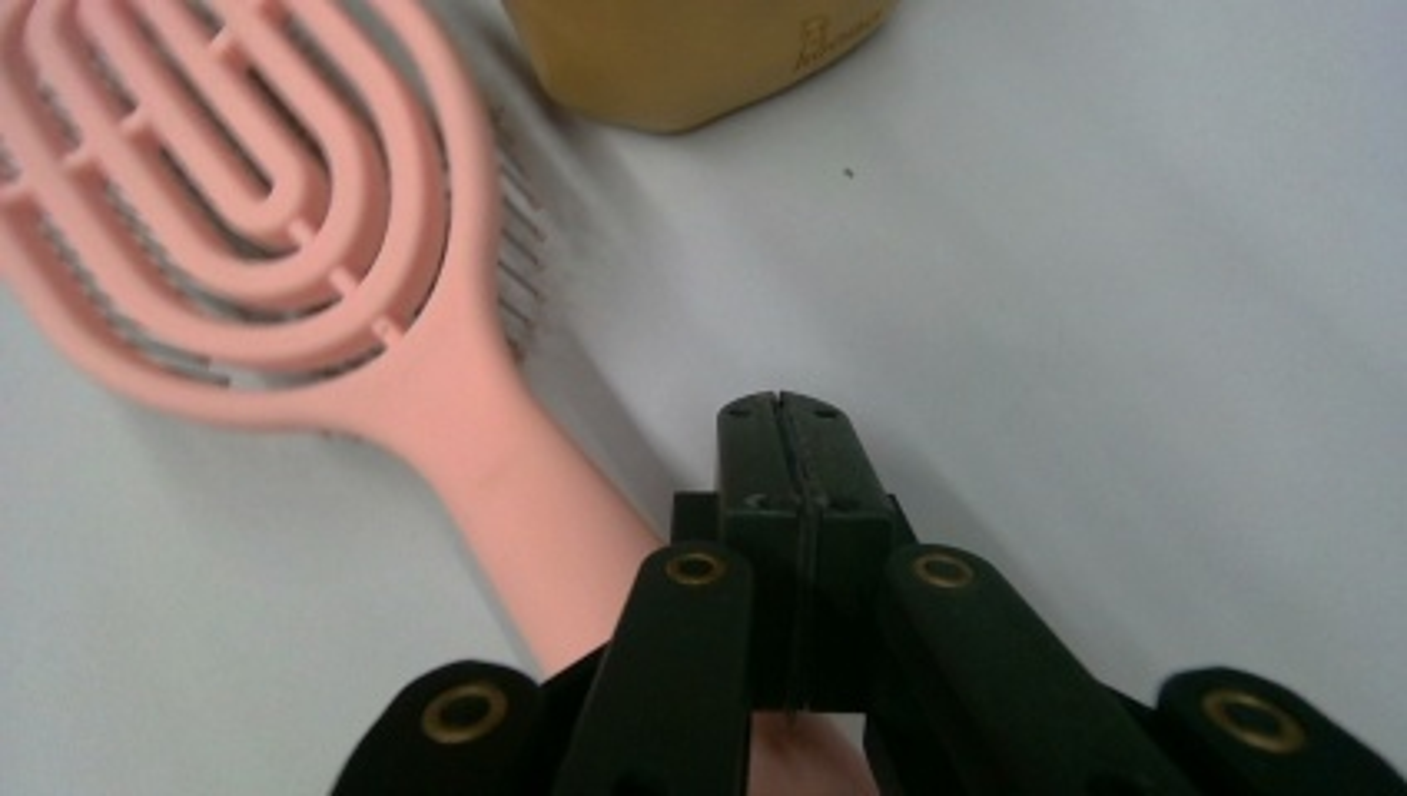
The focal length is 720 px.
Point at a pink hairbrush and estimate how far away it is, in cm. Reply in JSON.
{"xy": [250, 197], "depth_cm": 10.5}
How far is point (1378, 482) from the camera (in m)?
0.116
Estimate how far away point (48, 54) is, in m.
0.107
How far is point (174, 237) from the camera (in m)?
0.105
